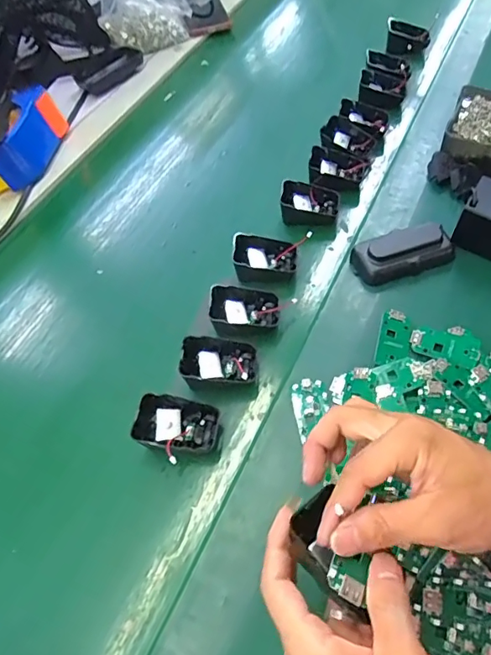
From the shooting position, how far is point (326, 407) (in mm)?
445

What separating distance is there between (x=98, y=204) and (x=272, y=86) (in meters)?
0.377

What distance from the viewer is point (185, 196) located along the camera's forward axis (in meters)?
0.646

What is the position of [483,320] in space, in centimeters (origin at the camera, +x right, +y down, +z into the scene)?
(24.5, -0.7, 48.5)

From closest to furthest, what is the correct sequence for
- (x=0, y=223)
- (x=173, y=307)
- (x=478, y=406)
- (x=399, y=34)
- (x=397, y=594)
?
(x=397, y=594), (x=478, y=406), (x=173, y=307), (x=0, y=223), (x=399, y=34)

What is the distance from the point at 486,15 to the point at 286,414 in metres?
0.797

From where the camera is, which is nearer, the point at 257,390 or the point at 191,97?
the point at 257,390

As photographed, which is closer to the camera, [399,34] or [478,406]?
[478,406]

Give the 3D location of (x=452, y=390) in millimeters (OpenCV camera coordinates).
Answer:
(186, 57, 430)

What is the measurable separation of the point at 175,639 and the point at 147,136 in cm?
66.3

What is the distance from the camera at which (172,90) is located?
0.771 m

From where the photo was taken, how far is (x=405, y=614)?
0.250 metres

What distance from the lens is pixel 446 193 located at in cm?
56.9

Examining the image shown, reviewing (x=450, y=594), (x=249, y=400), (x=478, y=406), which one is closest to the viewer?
(x=450, y=594)

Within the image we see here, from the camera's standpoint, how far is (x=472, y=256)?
516mm

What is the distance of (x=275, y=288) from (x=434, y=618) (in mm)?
323

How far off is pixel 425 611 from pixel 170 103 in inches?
28.70

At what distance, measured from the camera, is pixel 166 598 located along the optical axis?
1.301ft

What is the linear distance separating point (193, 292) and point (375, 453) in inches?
12.72

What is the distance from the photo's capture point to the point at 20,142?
66.7 cm

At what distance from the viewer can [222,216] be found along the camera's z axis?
0.617 meters

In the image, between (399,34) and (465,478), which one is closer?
(465,478)

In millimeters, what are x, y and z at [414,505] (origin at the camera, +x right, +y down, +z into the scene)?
(95, 99, 273)
